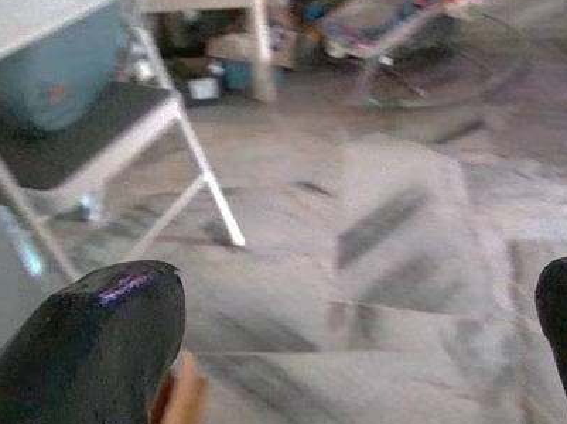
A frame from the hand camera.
pixel (245, 354) z-depth (m) = 1.03
pixel (188, 404) z-depth (m) = 0.92
pixel (85, 106) z-depth (m) = 1.02
pixel (494, 233) z-depth (m) = 1.23
pixel (334, 362) z-depth (m) = 0.99
pixel (304, 387) z-depth (m) = 0.96
camera depth of pixel (303, 310) (m) = 1.11
